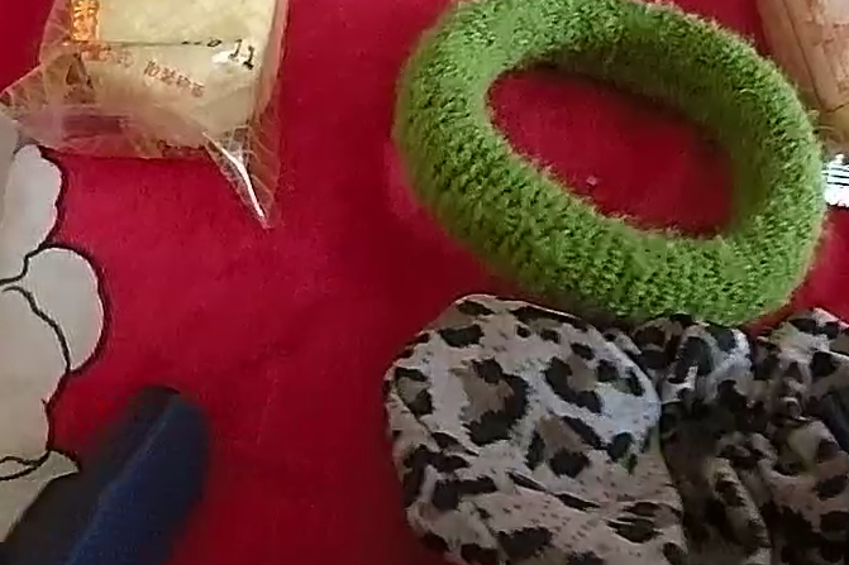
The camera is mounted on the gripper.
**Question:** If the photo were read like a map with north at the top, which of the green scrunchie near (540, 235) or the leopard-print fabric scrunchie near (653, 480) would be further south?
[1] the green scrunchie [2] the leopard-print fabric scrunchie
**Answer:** 2

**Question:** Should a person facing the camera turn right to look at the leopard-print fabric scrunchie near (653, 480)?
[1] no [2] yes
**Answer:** 1

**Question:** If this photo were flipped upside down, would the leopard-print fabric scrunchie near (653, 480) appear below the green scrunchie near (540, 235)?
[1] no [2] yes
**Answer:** 1

